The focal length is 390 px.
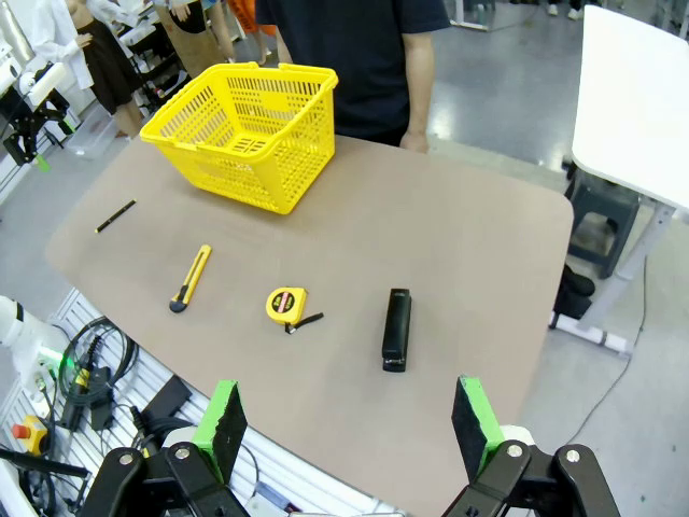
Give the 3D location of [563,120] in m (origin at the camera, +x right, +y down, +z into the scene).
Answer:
(1.362, -0.932, 2.054)

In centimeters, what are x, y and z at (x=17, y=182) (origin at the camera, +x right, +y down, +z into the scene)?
(-341.1, -90.9, 297.7)

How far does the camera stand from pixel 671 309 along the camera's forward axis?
1.32m

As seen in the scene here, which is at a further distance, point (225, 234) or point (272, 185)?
point (225, 234)

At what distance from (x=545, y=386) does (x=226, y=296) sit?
1.23m

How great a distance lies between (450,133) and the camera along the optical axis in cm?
212.5

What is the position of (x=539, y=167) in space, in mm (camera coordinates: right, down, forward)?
(1050, -551, 1885)

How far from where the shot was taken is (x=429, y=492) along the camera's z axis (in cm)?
44.4

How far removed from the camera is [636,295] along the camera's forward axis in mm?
1398

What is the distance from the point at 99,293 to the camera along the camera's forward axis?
736 millimetres

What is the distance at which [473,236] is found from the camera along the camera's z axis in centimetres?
63.6

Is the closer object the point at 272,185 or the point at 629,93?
the point at 272,185

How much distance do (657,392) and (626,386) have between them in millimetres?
164

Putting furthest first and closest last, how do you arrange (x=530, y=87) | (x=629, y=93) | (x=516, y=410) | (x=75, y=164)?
(x=75, y=164) > (x=530, y=87) > (x=629, y=93) > (x=516, y=410)

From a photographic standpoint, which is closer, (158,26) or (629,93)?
(629,93)

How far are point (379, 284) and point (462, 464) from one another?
0.990ft

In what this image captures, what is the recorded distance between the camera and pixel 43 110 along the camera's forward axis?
455 mm

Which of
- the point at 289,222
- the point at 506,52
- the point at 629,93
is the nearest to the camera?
the point at 289,222

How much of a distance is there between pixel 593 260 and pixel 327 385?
1.43 meters

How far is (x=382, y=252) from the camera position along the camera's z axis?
2.142 ft

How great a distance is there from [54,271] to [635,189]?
296.2 cm

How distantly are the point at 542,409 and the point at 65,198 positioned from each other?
11.183 ft

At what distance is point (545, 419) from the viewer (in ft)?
4.10
